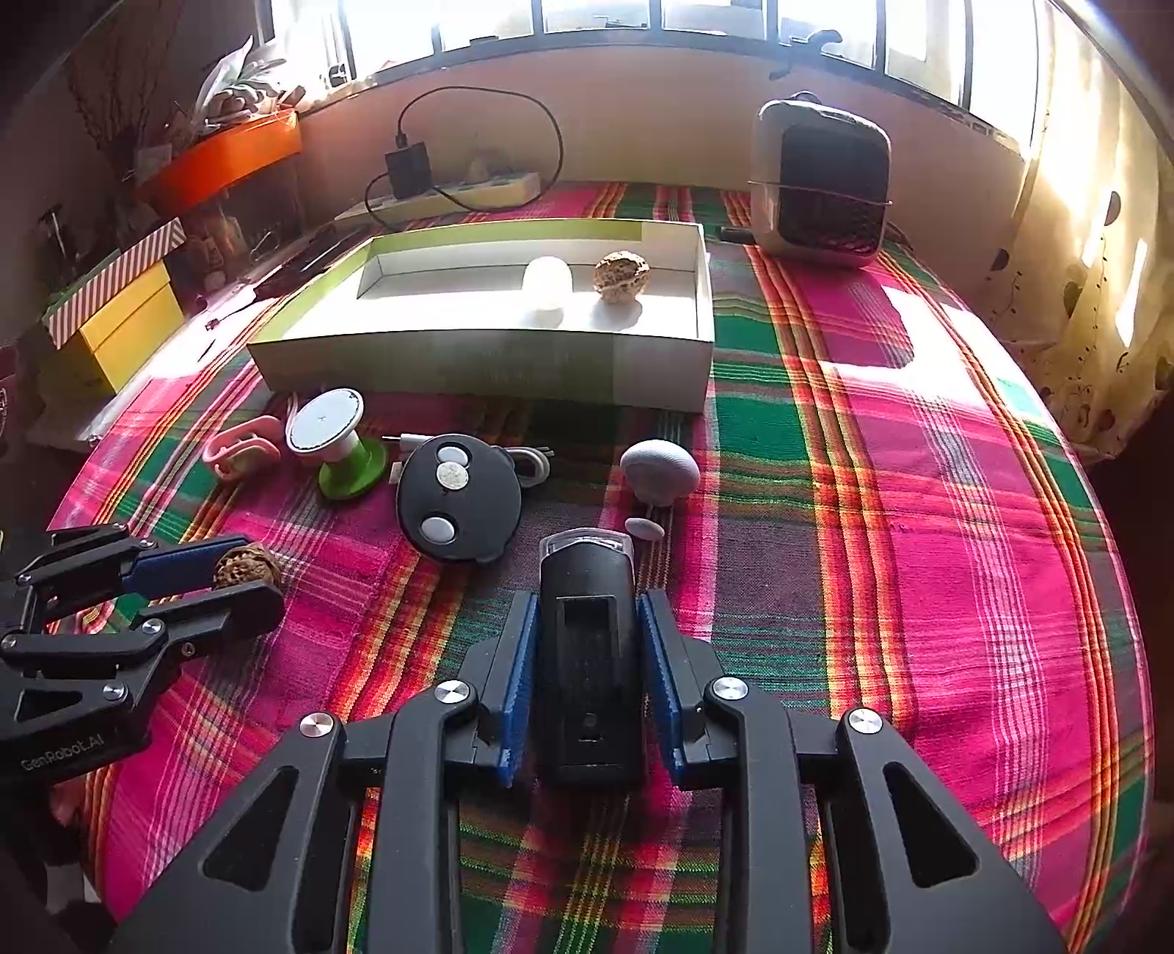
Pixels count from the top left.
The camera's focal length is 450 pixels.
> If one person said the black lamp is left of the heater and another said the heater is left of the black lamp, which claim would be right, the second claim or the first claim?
the first claim
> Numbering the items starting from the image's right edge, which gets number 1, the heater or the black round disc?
the heater
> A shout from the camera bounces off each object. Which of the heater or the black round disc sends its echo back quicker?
the black round disc
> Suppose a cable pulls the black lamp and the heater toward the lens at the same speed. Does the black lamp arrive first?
yes
